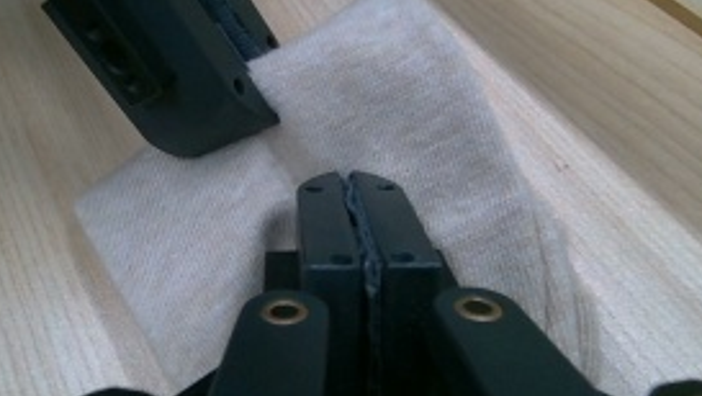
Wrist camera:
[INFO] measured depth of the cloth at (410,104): 0.090 m
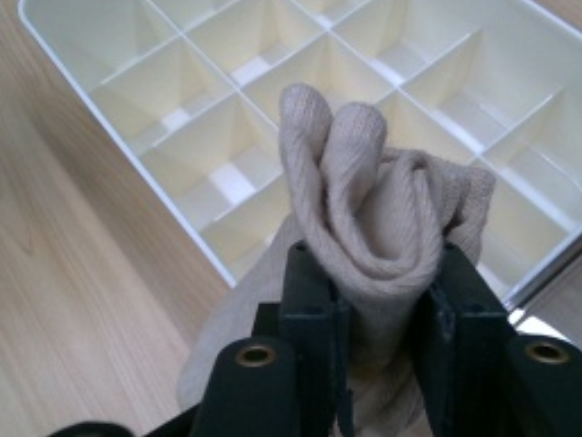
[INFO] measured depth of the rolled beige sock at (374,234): 0.087 m
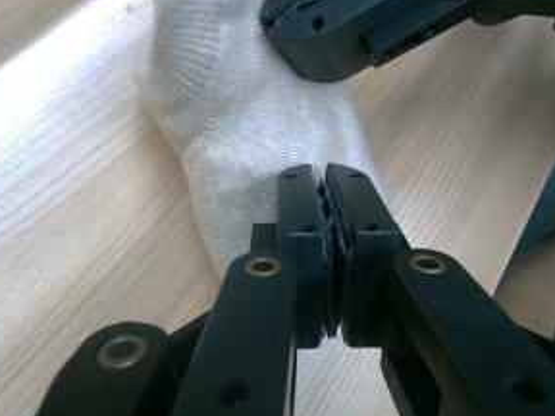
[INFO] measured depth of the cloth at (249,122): 0.103 m
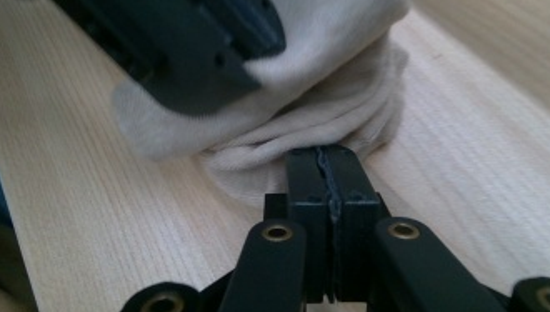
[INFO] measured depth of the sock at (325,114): 0.089 m
